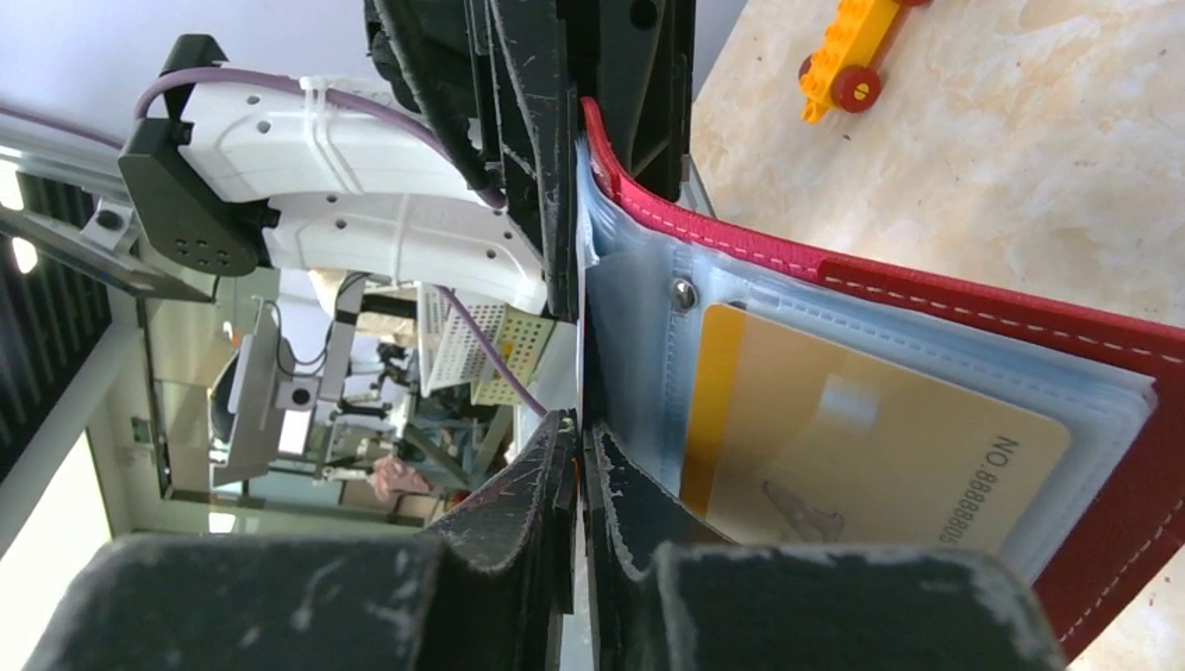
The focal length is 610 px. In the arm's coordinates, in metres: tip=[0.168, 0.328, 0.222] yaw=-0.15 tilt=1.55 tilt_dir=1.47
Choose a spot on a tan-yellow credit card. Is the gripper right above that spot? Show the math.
Tan-yellow credit card: at (854, 435)
Going straight down, the gripper lands at: (1104, 538)
Error right in the picture ~ 0.047 m (measured parallel to the ground, though from here the point appears left of the landing spot)
Error up in the picture ~ -0.018 m (measured parallel to the ground, though from here the point appears above the landing spot)
Picture right, in the arm's axes = (cos(yaw), sin(yaw)) = (cos(-0.15), sin(-0.15)) = (0.989, -0.149)
Picture up, in the arm's axes = (-sin(yaw), cos(yaw)) = (0.149, 0.989)
Move = error right * picture right + error up * picture up = 0.047 * (0.989, -0.149) + (-0.018) * (0.149, 0.989) = (0.044, -0.025) m
Goal = tip + move = (0.168, 0.328) + (0.044, -0.025) = (0.212, 0.303) m
Distance to move = sqrt(0.044**2 + (-0.025)**2) = 0.051 m
Lined up (within 0.02 m)? 0.051 >= 0.02, so no
